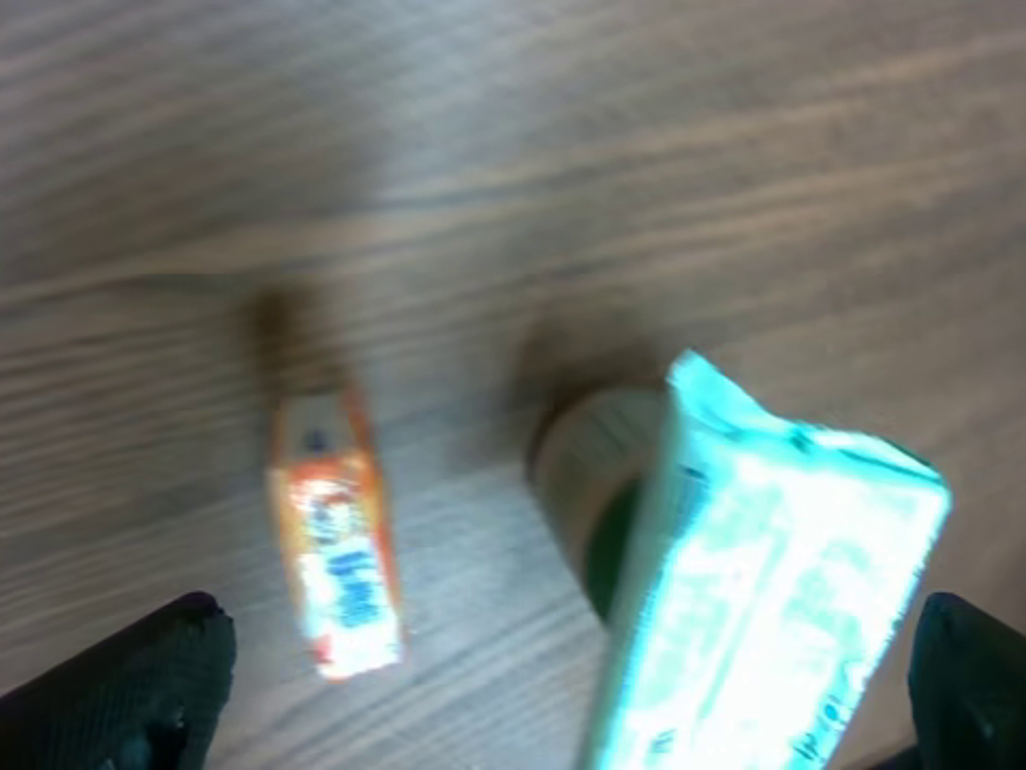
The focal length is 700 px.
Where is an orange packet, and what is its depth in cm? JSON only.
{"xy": [328, 490], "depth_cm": 18.1}
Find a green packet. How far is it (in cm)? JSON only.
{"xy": [747, 522], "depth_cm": 15.4}
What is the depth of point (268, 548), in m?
0.240
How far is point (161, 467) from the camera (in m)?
0.219
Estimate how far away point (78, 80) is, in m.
0.179
